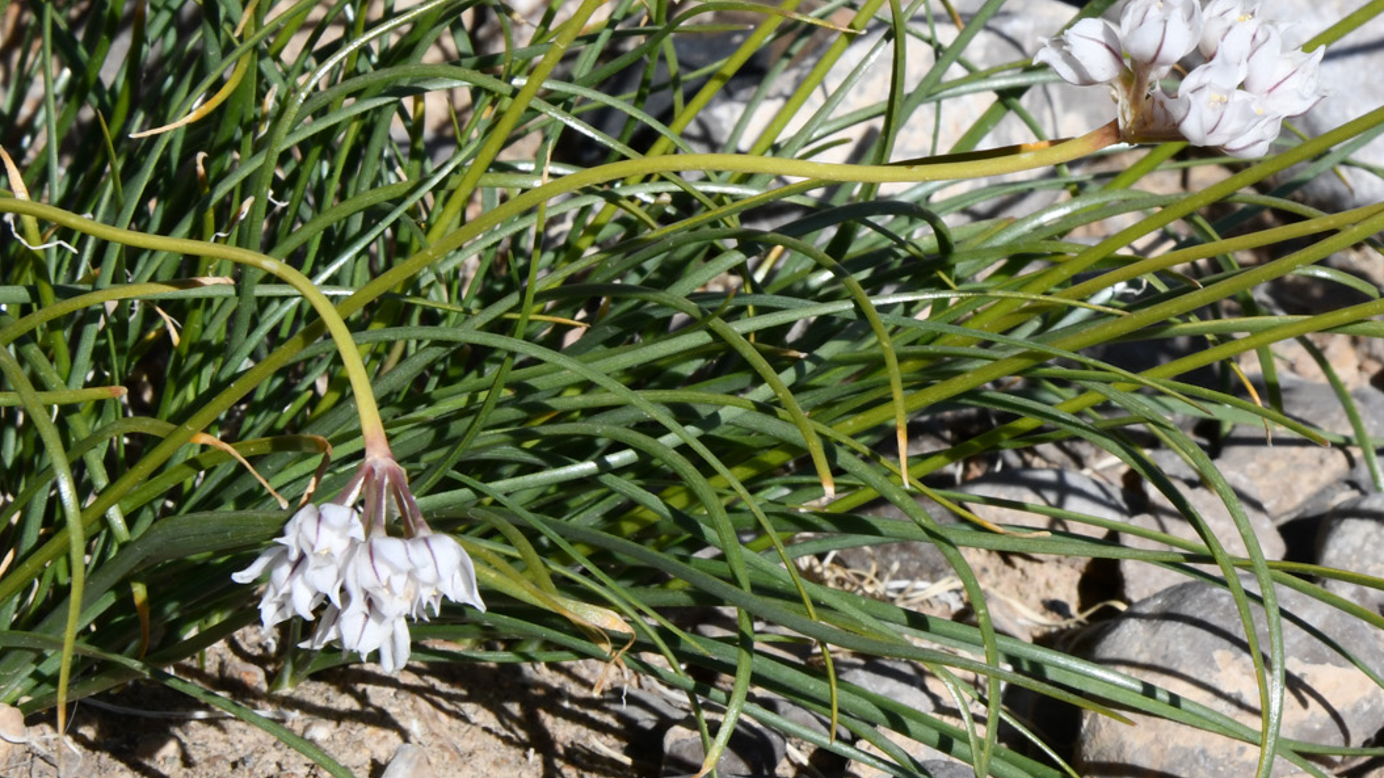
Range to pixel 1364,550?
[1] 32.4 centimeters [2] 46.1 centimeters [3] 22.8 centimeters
[1]

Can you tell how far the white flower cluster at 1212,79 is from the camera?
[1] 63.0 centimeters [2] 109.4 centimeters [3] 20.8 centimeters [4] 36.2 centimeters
[3]

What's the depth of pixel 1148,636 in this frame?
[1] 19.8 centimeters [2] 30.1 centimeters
[2]

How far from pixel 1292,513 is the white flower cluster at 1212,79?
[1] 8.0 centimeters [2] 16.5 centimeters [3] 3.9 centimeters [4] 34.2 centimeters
[2]

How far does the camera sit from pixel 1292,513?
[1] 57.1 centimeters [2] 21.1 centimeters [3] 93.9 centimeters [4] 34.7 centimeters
[4]

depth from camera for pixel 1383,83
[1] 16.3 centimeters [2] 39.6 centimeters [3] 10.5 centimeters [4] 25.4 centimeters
[2]

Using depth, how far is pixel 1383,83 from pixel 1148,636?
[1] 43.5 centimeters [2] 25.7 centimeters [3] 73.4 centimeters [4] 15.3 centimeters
[4]

